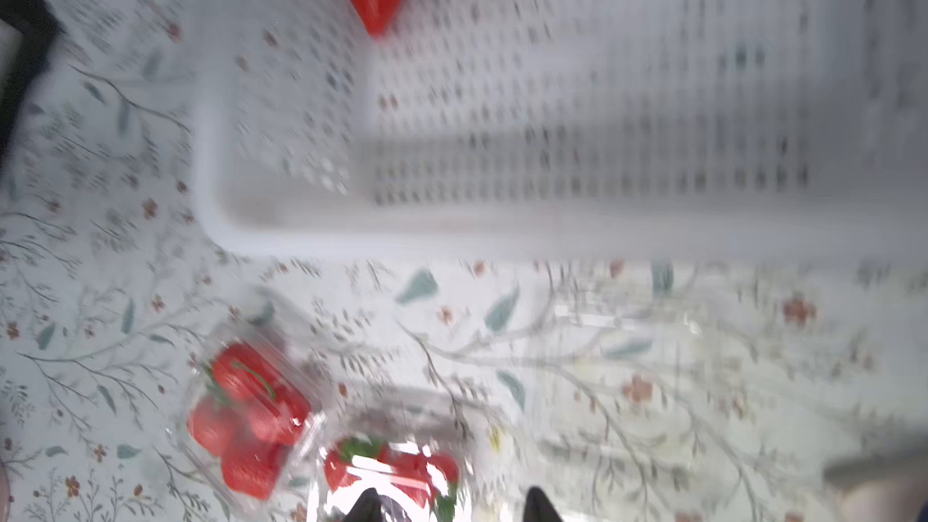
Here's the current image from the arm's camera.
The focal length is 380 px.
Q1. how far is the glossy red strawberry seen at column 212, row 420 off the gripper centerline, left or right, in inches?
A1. Should be 6.8 in left.

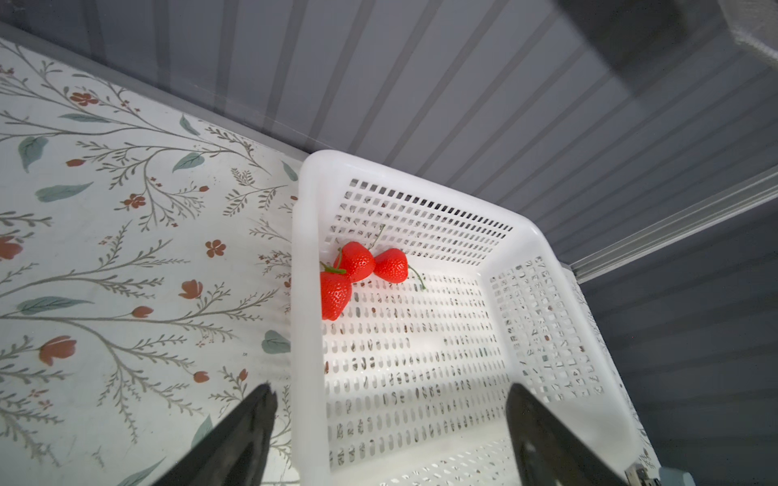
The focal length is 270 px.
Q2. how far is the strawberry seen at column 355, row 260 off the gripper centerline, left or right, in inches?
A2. Should be 1.3 in left.

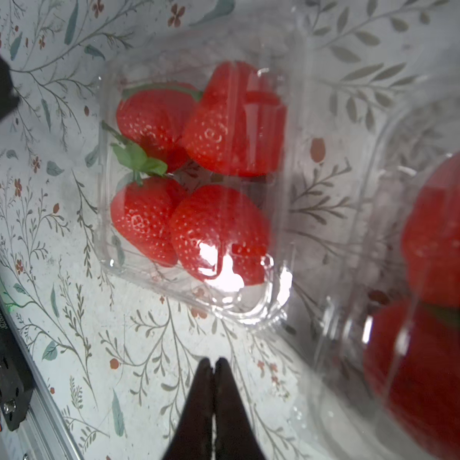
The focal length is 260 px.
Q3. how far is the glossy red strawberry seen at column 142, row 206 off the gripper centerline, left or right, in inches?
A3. Should be 1.3 in left.

